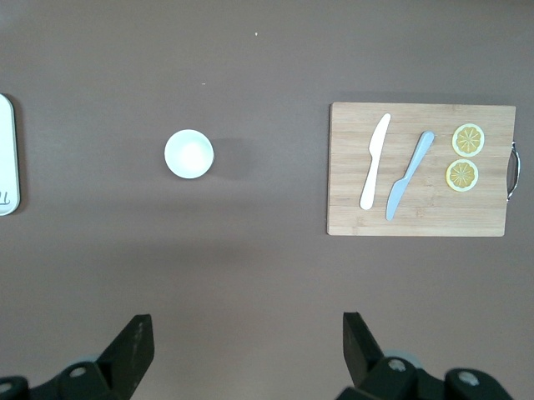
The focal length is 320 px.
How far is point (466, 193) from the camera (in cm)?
58.8
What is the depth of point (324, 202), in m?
0.597
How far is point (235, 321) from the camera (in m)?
0.617
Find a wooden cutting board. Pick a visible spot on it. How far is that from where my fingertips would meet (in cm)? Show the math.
Where the fingertips would meet: pixel (247, 318), depth ≈ 16.4 cm
Wooden cutting board: pixel (432, 210), depth ≈ 59.1 cm
Ahead = object depth − fingertip depth = 59.1 − 16.4 = 42.7 cm
Right of the fingertips ≈ 31.2 cm
Down from the fingertips ≈ -4.3 cm
Total distance = √(ahead² + right² + down²) = √(42.7² + 31.2² + (-4.3)²) = 53.1 cm
